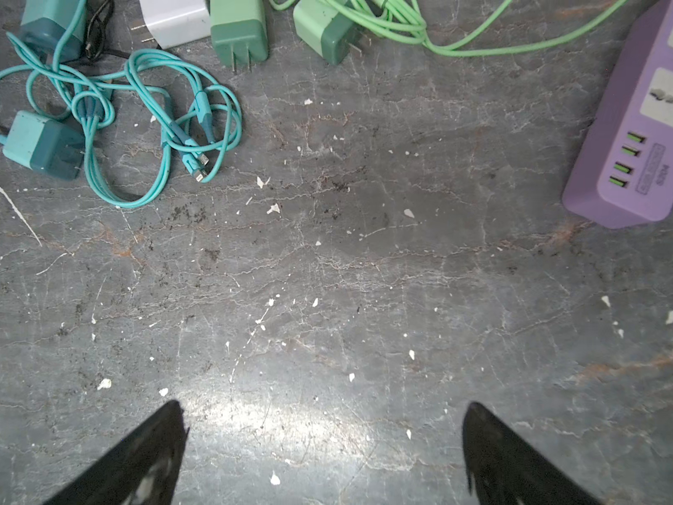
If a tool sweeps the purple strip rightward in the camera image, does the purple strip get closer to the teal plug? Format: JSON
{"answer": "no"}
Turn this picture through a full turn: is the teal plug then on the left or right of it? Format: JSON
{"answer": "left"}
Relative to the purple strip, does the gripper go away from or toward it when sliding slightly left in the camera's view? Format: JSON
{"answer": "away from"}
